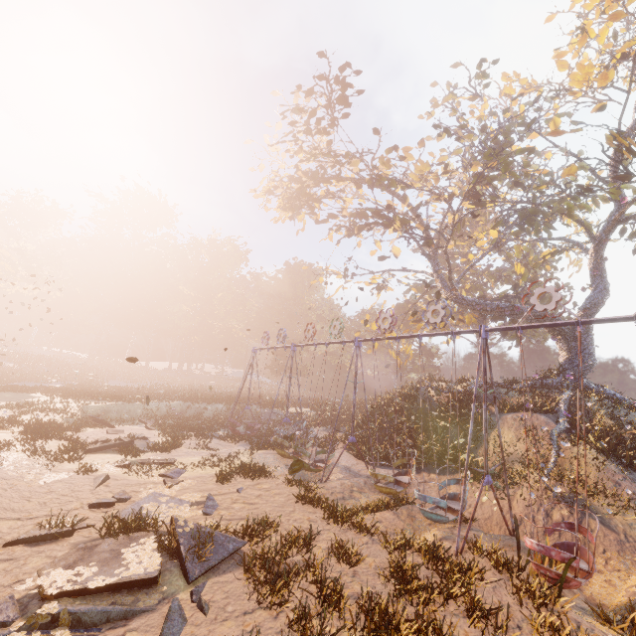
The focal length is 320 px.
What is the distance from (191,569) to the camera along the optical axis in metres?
6.39

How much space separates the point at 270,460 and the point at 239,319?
63.8 meters

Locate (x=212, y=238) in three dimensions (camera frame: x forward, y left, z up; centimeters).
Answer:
(7650, 2546, 1901)

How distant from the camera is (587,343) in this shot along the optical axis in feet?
66.9

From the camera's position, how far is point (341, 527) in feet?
29.6

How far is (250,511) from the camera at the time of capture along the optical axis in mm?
9719

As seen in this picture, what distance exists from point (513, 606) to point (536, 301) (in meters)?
7.14

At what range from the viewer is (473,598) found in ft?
19.2

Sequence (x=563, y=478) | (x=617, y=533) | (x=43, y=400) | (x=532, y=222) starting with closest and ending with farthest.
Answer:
(x=617, y=533)
(x=563, y=478)
(x=532, y=222)
(x=43, y=400)

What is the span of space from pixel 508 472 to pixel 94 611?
15.0 m

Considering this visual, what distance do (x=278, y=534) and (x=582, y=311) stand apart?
73.7 ft

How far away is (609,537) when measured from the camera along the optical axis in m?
9.93

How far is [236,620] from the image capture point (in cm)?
536

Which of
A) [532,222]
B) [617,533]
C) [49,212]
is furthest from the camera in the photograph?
[49,212]

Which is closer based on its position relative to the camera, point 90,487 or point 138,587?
point 138,587

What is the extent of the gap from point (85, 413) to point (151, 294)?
48897mm

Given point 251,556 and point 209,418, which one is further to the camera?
point 209,418

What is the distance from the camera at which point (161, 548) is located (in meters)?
7.20

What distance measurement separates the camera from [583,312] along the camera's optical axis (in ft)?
66.7

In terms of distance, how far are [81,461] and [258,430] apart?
12.2 metres

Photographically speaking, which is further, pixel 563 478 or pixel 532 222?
pixel 532 222

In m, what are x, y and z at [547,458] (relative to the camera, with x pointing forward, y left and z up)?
(13.75, -9.90, -6.08)

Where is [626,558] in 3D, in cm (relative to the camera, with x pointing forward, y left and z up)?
(930, -903, -705)
